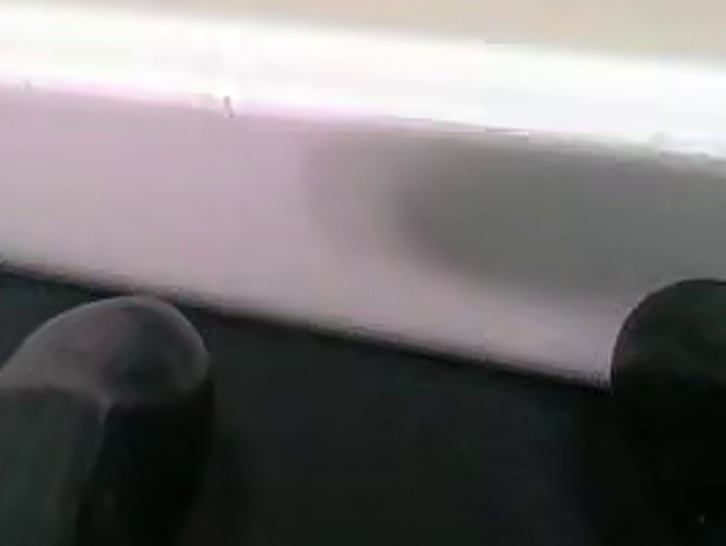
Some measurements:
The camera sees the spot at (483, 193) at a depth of 98 mm.
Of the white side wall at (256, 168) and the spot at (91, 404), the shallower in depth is the spot at (91, 404).
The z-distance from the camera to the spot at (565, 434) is 104 mm.
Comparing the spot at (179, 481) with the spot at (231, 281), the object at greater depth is the spot at (231, 281).
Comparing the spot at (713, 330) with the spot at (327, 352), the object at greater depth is the spot at (327, 352).
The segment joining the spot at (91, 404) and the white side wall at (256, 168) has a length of 36 mm.
